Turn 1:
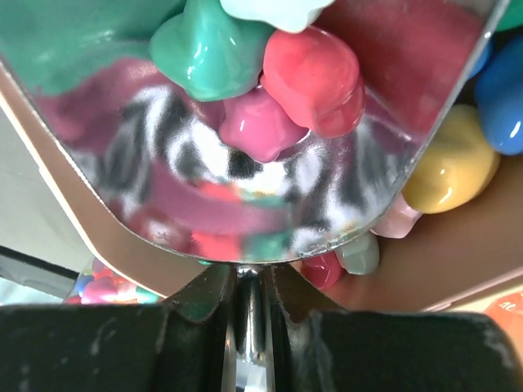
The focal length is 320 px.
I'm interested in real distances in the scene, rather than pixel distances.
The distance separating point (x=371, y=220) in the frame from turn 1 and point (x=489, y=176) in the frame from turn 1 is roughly 28 millimetres.
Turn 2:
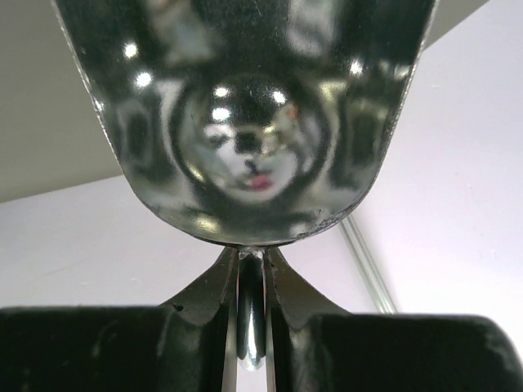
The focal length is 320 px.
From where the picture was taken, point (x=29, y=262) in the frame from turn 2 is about 473 millimetres away.
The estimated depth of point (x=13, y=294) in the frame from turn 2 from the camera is 455 millimetres.
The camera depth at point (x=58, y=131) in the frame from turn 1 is 64 millimetres.
